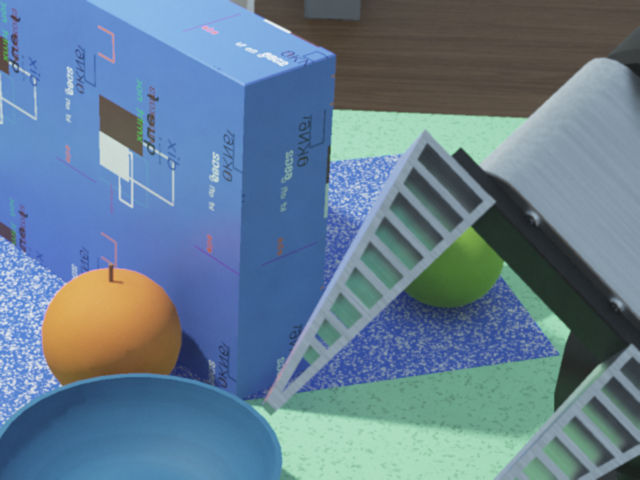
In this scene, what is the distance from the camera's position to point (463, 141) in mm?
1259

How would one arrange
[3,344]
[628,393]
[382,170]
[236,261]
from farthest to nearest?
1. [382,170]
2. [3,344]
3. [236,261]
4. [628,393]

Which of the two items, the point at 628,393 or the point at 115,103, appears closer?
the point at 628,393

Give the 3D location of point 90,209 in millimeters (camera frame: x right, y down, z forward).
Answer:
(-126, -17, 1036)

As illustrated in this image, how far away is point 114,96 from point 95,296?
10.8cm

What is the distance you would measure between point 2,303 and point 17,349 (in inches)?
1.89

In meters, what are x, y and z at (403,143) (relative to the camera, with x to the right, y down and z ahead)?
(0.055, -0.064, 1.253)

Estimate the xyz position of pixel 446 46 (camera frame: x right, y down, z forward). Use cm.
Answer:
(23.0, -35.1, 342.5)

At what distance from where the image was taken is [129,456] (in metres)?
0.933

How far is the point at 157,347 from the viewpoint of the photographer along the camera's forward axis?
95.1 cm

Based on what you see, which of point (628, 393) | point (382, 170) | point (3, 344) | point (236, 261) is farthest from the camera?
point (382, 170)

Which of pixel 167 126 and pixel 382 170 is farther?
pixel 382 170

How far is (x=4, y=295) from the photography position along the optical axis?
106.7cm

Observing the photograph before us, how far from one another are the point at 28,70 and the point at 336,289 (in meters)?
0.562

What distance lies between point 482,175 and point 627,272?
0.161ft

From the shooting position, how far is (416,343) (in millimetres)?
1043

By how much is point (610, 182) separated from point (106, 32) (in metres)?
0.478

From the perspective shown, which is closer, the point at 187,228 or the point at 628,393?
the point at 628,393

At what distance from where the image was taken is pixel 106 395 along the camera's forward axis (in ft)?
3.078

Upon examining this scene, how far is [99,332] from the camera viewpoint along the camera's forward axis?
0.940m

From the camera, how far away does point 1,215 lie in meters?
1.115

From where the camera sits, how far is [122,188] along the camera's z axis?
1004 millimetres

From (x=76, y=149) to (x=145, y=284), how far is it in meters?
0.105
